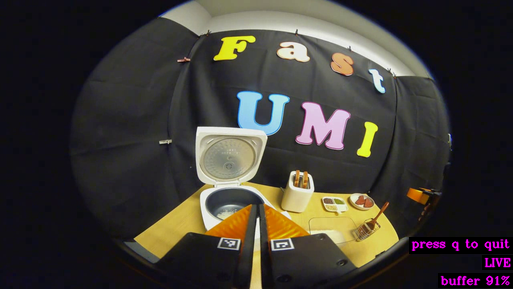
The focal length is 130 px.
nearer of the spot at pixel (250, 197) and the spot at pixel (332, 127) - The spot at pixel (250, 197).
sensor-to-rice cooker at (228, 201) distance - 0.465 metres.
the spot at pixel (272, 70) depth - 0.707 metres.
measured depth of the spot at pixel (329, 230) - 0.387 metres.
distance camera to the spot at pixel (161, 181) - 0.730 metres.
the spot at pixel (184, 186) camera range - 0.862 metres.
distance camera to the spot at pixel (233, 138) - 0.418 metres.
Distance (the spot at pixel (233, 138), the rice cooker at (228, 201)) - 0.286 metres.
